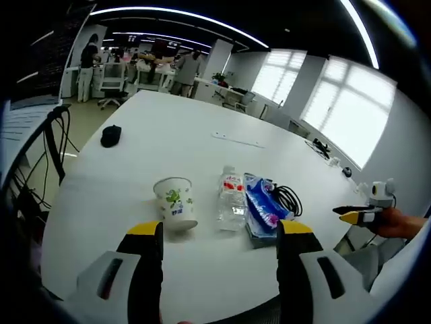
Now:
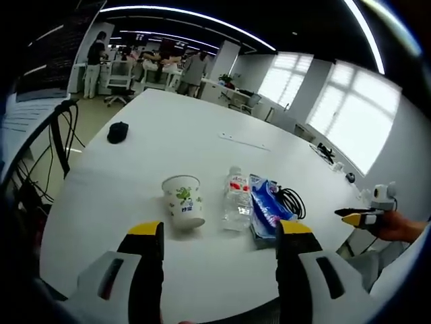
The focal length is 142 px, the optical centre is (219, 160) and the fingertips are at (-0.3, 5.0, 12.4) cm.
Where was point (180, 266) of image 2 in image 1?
[176, 267]
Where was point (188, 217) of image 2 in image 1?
[180, 220]
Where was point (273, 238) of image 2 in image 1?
[270, 237]
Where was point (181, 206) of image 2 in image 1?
[171, 209]
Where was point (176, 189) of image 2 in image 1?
[166, 192]
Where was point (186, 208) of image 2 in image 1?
[177, 211]
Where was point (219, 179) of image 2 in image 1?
[212, 179]
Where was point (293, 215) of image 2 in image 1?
[289, 213]
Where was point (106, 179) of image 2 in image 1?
[100, 184]
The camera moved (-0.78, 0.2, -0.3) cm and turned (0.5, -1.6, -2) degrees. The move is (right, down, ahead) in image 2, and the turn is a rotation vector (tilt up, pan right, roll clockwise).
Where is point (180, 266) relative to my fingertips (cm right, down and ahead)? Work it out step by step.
Same point in image 1: (176, 267)
Lens distortion: too large to triangulate
Depth by eye ≈ 16.9 cm
Right of the camera ≈ -6.1 cm
Down from the camera ≈ 16.6 cm
From the fingertips = (right, down, depth) - fingertips = (-6.1, 16.6, 16.9) - (-0.3, 5.0, 12.4) = (-5.8, 11.6, 4.5) cm
Between the fingers? no
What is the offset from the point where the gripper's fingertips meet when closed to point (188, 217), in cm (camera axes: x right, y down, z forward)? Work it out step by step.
Same point in image 1: (180, 220)
Lens distortion: small
Corrected for the turn = (180, 220) rotated by (-0.5, 1.6, 2) degrees = (182, 220)
Shift in x = 182 - 188 = -6 px, too small to triangulate
Depth by eye ≈ 20.0 cm
Right of the camera ≈ -4.7 cm
Down from the camera ≈ 8.7 cm
From the fingertips = (right, down, depth) - fingertips = (-4.7, 8.7, 20.0) - (-0.3, 5.0, 12.4) = (-4.4, 3.7, 7.6) cm
Between the fingers? no
